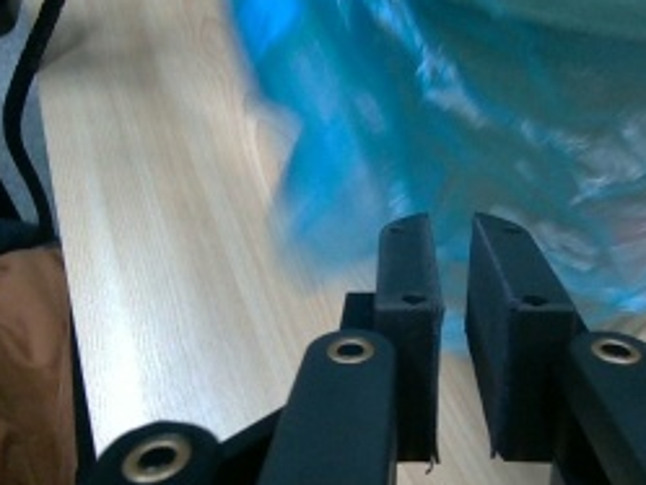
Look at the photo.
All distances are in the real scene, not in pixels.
Give me the direct distance from the point at 141,35 to the point at 167,398. Answer: It comes to 0.285 meters.
How far back from the lens is the point at 297,426? Answer: Close to 0.061 meters.
How far away from the viewer does the point at 141,35 sit? Answer: Its depth is about 0.430 meters.
